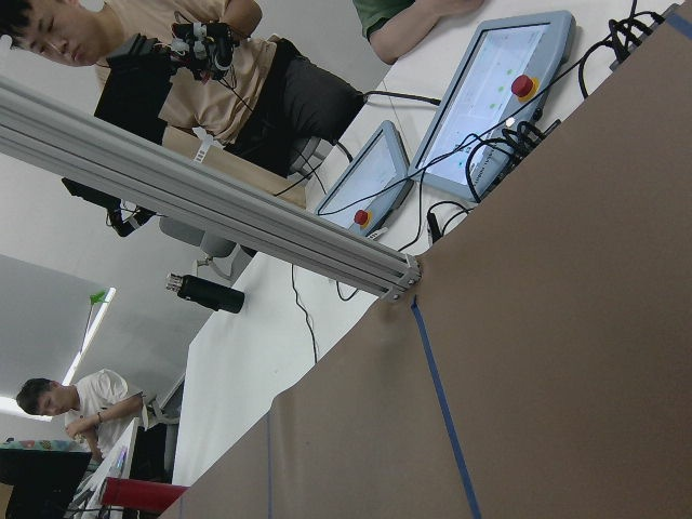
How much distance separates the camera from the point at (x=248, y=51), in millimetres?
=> 1588 mm
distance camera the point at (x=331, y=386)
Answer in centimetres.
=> 74.9 cm
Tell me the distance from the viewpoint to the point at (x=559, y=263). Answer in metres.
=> 0.485 m
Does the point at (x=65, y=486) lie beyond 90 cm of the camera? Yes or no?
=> Yes
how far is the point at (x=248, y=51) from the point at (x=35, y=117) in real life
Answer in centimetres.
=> 126.8 cm
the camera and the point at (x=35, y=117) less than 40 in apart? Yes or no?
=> Yes
